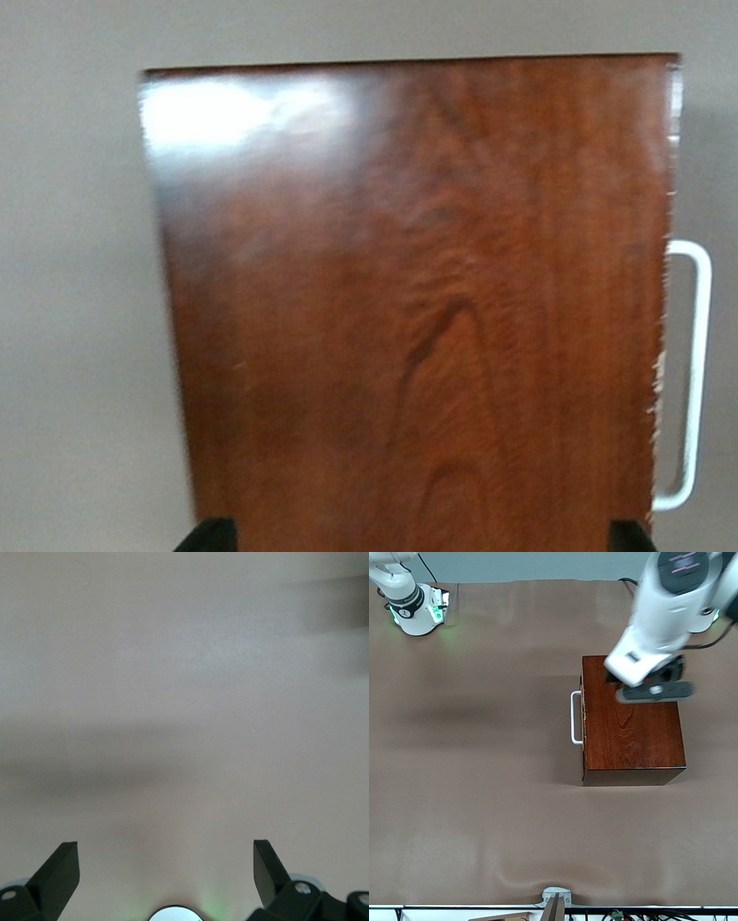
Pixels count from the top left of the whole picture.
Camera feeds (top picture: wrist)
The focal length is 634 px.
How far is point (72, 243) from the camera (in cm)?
56.0
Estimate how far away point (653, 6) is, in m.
0.468
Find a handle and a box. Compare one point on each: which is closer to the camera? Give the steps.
Handle: at (697, 373), depth ≈ 52.8 cm
Box: at (424, 355), depth ≈ 32.5 cm
Depths: 32.5 < 52.8
Closer: box
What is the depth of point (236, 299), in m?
0.329
